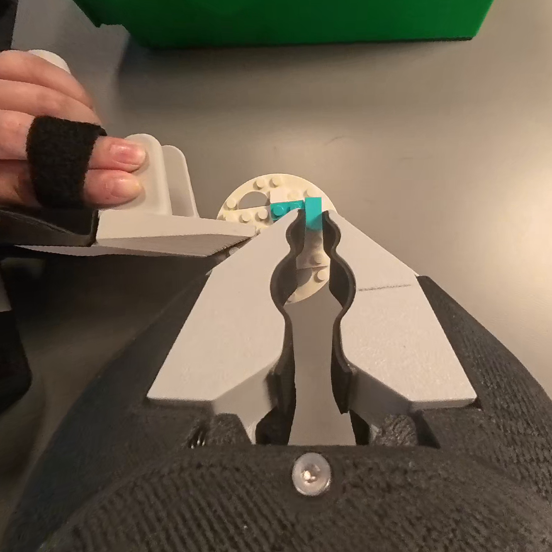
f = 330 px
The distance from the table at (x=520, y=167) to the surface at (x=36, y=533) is 0.250 m.
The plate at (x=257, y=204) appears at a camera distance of 0.162 m.
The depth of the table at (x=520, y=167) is 0.186 m.
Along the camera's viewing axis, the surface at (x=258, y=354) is 0.076 m out.
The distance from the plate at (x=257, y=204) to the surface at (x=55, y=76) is 0.118 m.
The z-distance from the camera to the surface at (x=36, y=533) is 0.056 m.
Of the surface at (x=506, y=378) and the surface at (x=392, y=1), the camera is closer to the surface at (x=506, y=378).
